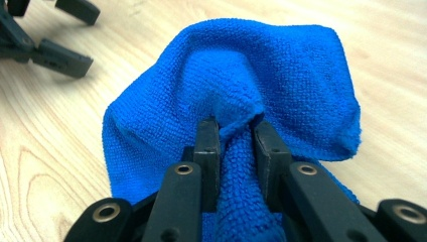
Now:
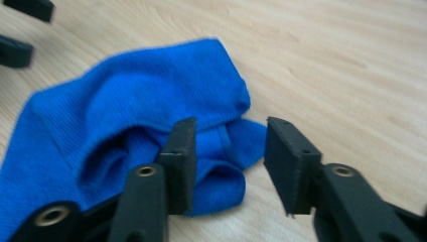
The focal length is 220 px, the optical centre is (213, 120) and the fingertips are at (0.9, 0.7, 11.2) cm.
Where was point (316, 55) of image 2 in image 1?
[392, 76]
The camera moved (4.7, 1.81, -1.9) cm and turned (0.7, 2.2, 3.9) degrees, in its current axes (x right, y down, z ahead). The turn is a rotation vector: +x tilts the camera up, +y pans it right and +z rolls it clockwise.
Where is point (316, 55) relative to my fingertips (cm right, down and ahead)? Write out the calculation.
Same point in image 1: (392, 76)
Lens distortion: small
Corrected for the turn = (392, 76) rotated by (-0.7, -2.2, -3.9) degrees = (375, 69)
Shift in x = 375 - 316 = 59 px
Pixels from centre = 375 - 213 = 162 px
Depth = (focal length * move right - pixels from centre * move ahead) / shift = (220 * 4.7 - 162 * (-1.9)) / 59 = (1034 - (-307.8)) / 59 = 1341.8 / 59 = 22.7 cm
Right of the camera ≈ 10.8 cm
Down from the camera ≈ -6.7 cm
From the fingertips = (right, down, depth) - fingertips = (10.8, -6.7, 22.7) - (0.9, 0.7, 11.2) = (9.9, -7.4, 11.5) cm
Would closing now pinch that exact spot? no
